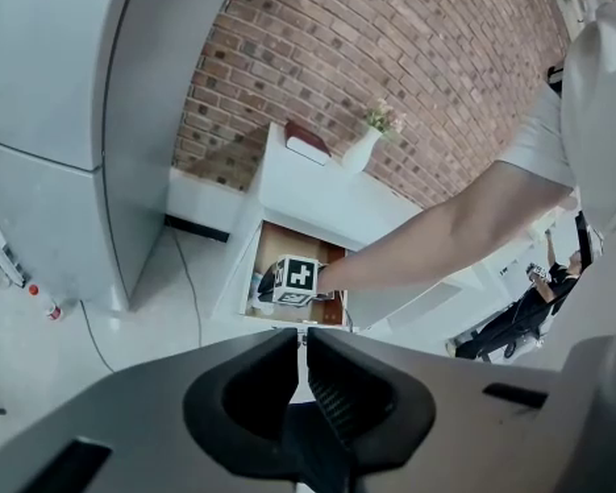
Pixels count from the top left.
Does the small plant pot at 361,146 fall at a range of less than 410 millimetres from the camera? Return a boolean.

false

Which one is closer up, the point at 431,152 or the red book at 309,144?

The red book at 309,144 is closest.

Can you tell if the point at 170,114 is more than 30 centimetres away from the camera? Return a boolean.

true

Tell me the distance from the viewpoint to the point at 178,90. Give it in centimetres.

51 centimetres, roughly.

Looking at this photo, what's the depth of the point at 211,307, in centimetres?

98 centimetres.

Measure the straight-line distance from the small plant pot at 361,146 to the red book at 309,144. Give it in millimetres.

Roughly 310 millimetres.

